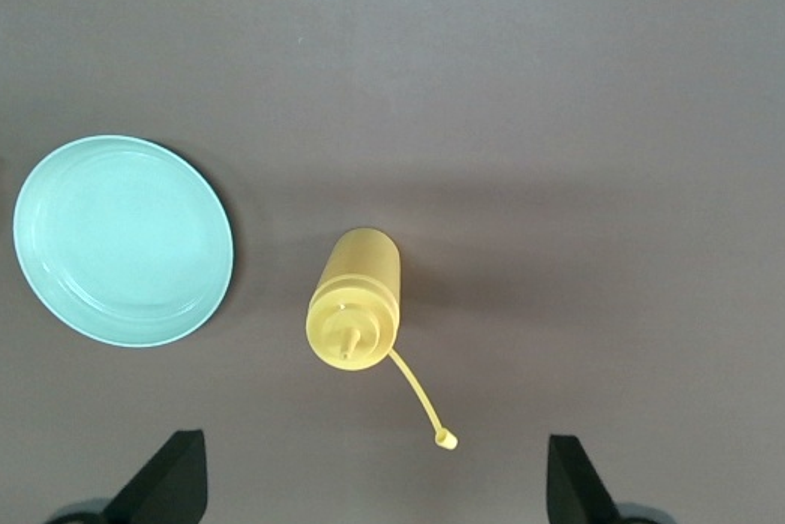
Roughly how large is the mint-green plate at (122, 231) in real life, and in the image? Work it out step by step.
Physical size: about 19.6 cm
Edges: (14, 240), (231, 240)
Apparent size = 231 - 14 = 217 px
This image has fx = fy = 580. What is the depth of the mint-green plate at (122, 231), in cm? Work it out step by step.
Distance from the camera = focal length * physical size / apparent size = 580 * 19.6 / 217 = 52.4 cm
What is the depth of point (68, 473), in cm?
61.3
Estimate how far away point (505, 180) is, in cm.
53.3
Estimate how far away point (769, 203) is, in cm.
53.7
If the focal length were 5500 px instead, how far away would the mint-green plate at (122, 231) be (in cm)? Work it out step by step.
Distance from the camera = focal length * physical size / apparent size = 5500 * 19.6 / 217 = 496.8 cm
